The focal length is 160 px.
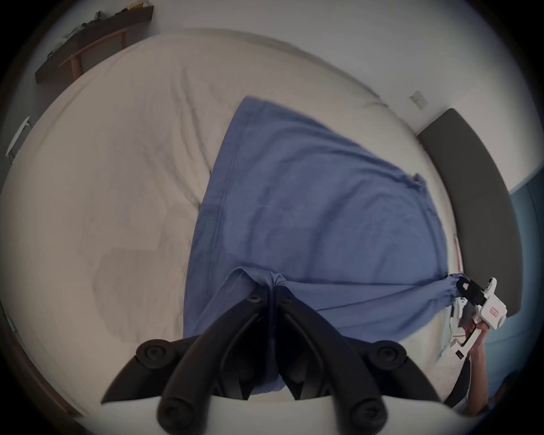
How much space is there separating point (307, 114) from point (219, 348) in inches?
12.84

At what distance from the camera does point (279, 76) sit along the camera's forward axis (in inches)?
11.44

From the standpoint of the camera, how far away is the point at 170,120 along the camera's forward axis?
0.491ft

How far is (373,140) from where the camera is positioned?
32.4 cm

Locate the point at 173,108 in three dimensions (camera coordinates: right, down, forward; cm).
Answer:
(-13.3, -14.8, 15.7)

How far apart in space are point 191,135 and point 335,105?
360 millimetres

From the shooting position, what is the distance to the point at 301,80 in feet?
1.064

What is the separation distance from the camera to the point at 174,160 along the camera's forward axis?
5.58 inches

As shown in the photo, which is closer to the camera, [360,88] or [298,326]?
[298,326]

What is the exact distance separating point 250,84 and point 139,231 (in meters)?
0.301

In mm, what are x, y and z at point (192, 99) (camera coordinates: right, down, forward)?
(-116, -174, 174)

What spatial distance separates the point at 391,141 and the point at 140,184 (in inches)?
25.07

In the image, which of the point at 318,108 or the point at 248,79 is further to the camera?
the point at 318,108

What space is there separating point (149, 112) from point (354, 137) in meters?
0.368

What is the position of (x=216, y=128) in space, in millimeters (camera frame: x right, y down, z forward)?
(-69, -112, 174)

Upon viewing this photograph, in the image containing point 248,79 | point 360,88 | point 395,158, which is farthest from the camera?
point 360,88

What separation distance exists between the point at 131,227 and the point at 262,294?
0.121 meters

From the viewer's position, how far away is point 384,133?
40.0 cm

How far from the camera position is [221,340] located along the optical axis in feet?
0.169

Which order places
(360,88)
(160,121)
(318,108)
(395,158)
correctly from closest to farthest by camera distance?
(160,121), (318,108), (395,158), (360,88)

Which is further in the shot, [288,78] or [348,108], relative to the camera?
[348,108]

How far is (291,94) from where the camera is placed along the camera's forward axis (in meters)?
0.265

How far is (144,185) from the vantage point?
0.389 feet
